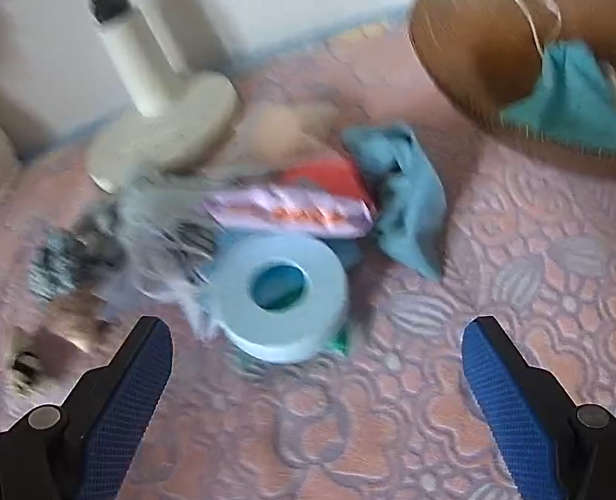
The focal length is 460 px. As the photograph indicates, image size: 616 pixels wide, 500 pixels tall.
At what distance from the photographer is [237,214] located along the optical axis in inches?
9.28

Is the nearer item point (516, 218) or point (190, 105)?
point (516, 218)

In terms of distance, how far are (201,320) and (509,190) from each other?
20.2cm

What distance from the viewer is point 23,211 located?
1.339ft

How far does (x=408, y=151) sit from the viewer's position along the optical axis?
23.7cm

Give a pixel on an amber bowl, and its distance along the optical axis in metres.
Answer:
[465, 4], 0.307 metres

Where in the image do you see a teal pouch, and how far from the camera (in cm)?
[577, 104], 25.0 cm

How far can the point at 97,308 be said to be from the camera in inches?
10.81

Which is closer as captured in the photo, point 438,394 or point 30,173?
point 438,394

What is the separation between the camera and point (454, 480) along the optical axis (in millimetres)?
188

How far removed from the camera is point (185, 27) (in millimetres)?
423

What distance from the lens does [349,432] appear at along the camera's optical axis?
0.22 m

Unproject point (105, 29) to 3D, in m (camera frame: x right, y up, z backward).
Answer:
(-0.180, 0.189, -0.340)

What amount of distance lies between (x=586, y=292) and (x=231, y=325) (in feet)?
0.61

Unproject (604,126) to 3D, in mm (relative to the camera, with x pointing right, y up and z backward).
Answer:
(183, 71, -232)

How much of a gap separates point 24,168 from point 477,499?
1.866 feet

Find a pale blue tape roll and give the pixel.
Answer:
(283, 297)

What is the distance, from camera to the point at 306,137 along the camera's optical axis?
0.28 meters

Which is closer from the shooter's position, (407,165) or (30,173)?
(407,165)

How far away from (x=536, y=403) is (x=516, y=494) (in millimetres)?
131
